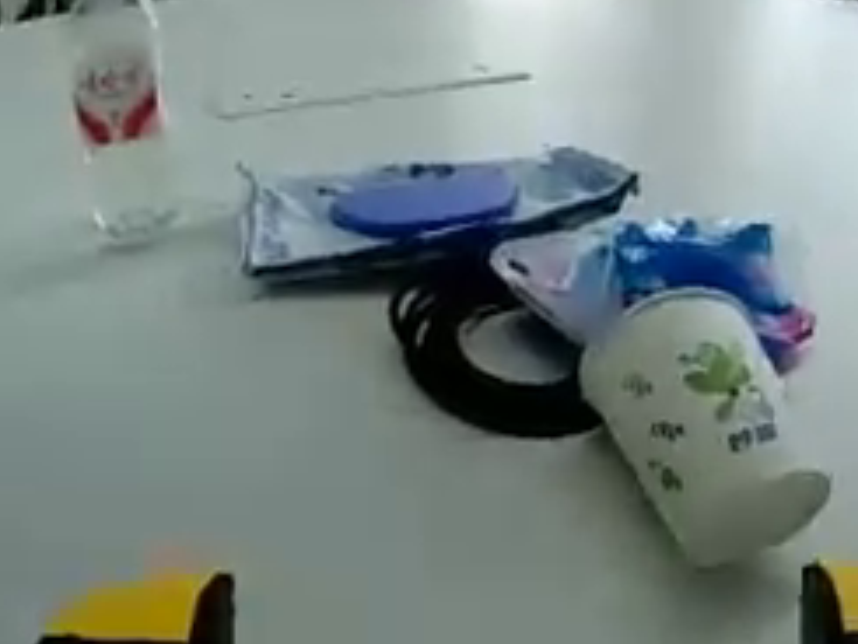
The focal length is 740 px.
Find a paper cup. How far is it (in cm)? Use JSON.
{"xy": [684, 383], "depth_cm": 23.2}
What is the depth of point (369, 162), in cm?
49.8
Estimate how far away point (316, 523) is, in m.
0.236
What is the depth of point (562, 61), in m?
0.755
